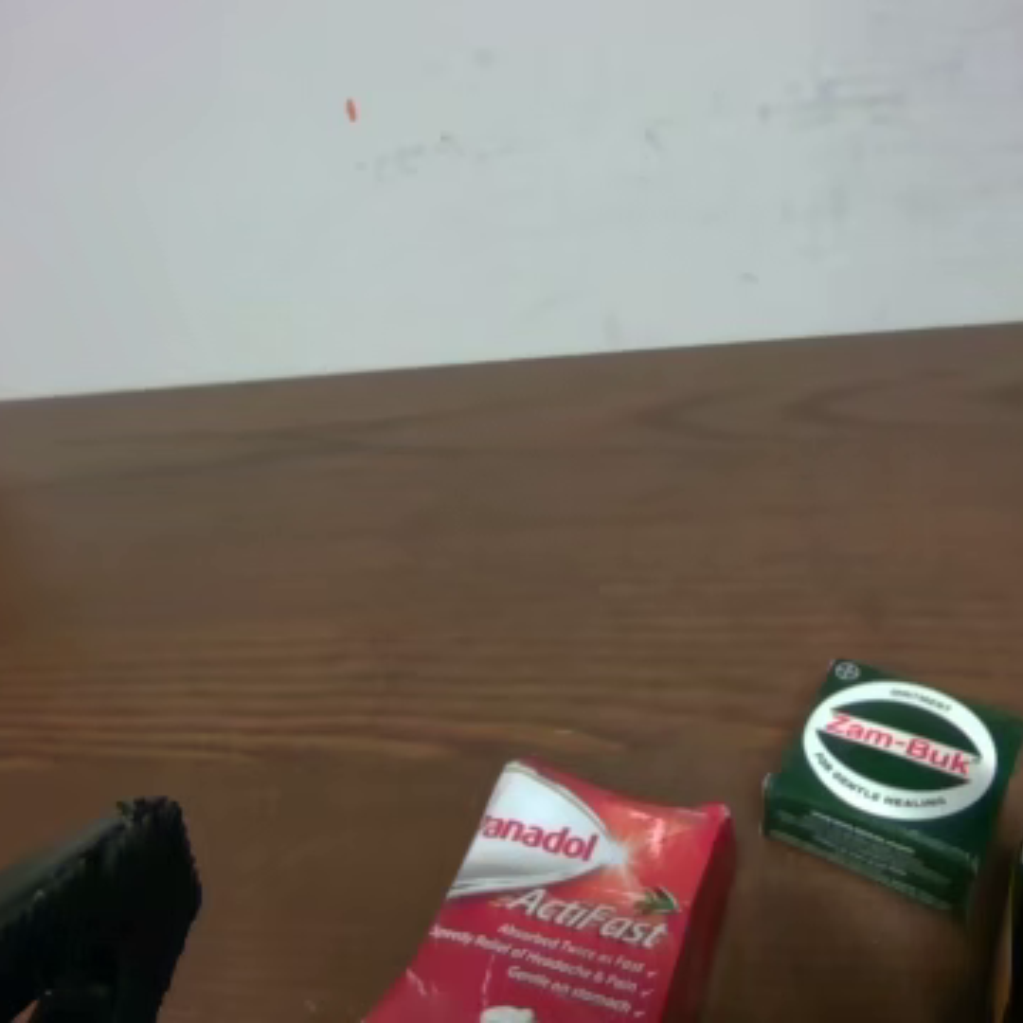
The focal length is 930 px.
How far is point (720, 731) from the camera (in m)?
0.32
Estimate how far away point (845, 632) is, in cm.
36.0
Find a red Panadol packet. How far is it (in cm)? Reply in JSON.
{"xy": [578, 922], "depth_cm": 22.8}
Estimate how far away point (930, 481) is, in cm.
44.4
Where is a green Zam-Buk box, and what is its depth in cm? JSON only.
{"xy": [888, 785], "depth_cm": 26.6}
